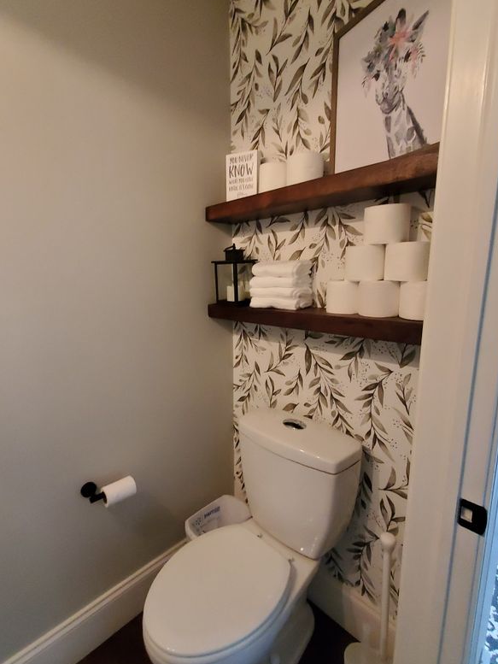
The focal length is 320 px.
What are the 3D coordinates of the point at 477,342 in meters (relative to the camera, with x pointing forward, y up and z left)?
(0.56, -0.02, -0.38)

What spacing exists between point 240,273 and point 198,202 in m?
0.35

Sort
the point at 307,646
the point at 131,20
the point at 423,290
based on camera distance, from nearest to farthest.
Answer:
the point at 423,290
the point at 131,20
the point at 307,646

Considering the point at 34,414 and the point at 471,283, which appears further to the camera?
the point at 34,414

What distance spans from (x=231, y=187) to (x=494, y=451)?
1.19 meters

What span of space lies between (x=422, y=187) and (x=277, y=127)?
64 centimetres

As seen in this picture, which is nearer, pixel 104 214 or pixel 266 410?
pixel 104 214

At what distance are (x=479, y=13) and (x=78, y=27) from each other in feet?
3.55

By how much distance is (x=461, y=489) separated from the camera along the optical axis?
62 cm

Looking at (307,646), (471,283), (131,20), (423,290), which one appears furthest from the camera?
(307,646)

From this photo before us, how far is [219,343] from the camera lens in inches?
59.0

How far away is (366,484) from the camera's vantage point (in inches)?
46.5

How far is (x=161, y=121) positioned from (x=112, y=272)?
595 mm

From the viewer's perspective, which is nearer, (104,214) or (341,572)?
(104,214)

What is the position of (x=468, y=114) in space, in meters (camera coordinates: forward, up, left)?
(0.53, 0.36, -0.36)

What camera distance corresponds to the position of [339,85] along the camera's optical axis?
105 cm

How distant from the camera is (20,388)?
0.95m

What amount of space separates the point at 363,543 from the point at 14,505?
3.95 ft

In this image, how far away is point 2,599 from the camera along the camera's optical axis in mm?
982

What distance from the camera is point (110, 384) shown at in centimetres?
115

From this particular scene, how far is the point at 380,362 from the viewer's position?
42.5 inches

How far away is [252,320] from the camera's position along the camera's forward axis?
1.26m

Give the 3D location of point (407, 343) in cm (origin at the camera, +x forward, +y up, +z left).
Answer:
(93, -3, -45)
